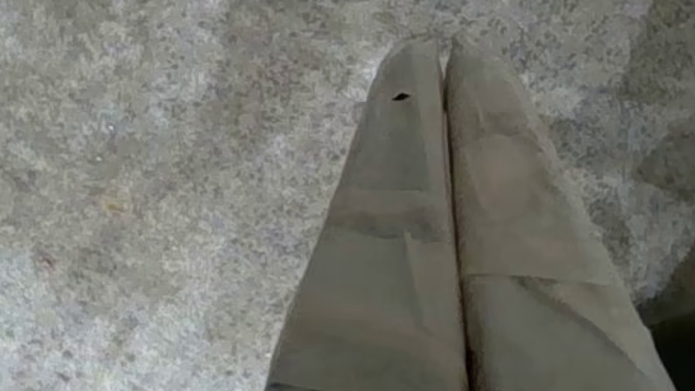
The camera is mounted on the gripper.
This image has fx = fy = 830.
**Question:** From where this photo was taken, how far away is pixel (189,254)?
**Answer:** approximately 0.509 m

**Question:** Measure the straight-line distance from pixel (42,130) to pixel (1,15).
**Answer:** approximately 0.069 m

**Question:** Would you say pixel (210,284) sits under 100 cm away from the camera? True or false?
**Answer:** true

